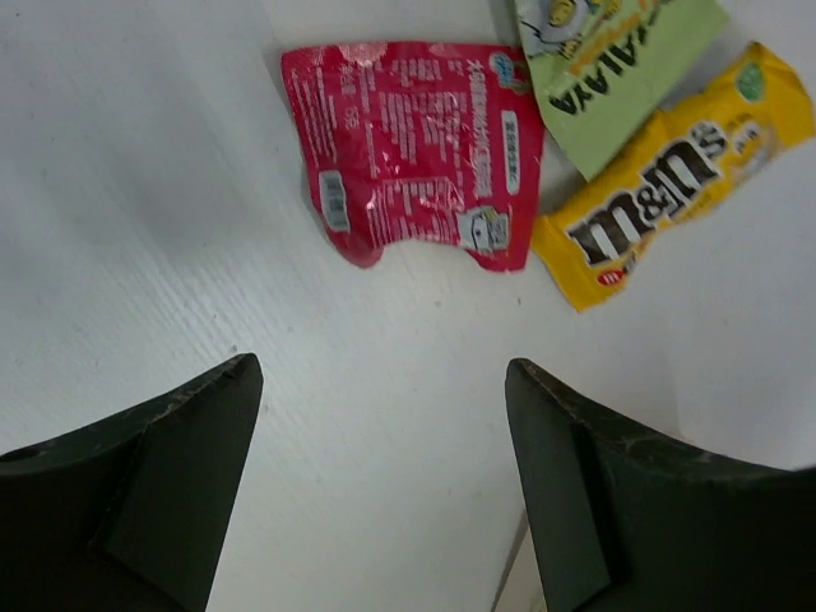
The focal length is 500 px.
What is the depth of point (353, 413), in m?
0.246
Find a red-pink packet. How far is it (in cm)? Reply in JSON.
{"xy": [421, 133], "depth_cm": 18.4}
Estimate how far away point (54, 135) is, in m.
0.163
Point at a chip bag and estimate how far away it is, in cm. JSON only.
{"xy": [604, 58], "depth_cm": 20.2}
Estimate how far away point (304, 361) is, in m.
0.225
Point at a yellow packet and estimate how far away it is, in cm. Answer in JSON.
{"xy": [698, 149], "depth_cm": 21.8}
